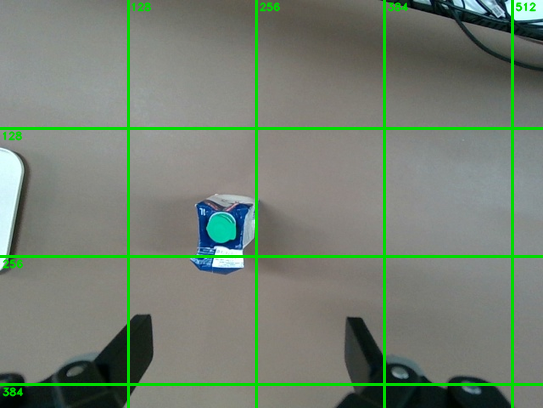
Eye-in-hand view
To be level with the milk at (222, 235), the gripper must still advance 0.201 m.
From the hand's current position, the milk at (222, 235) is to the left.
